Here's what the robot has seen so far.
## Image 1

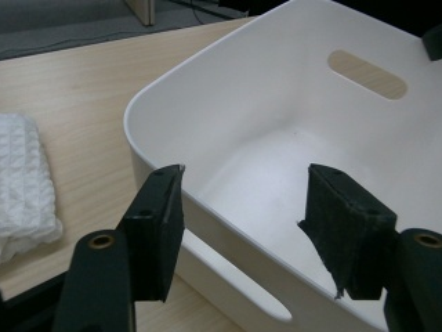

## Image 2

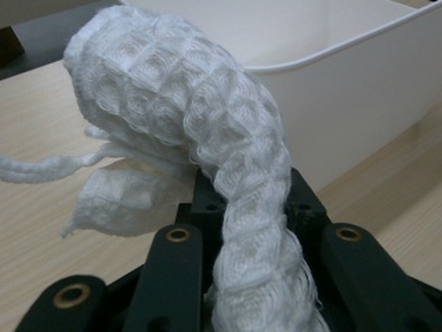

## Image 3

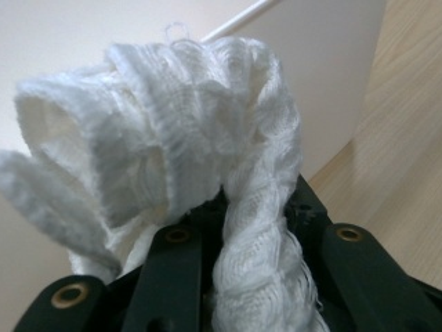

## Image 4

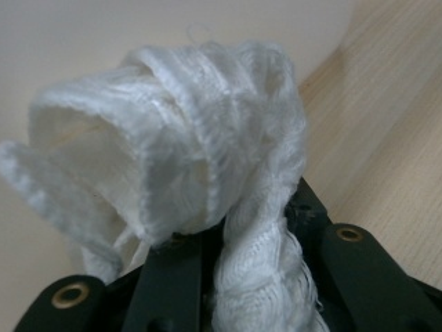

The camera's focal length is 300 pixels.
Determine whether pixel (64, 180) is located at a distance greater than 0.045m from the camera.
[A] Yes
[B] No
A
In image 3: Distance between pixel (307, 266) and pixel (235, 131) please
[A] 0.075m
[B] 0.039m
B
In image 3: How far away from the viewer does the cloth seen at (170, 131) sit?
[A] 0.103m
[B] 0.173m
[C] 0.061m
C
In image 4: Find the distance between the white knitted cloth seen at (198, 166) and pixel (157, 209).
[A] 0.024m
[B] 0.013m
B
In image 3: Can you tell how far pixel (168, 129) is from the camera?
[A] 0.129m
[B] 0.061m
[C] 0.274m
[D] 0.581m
B
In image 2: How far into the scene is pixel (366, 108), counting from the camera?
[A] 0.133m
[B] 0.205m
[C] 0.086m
B
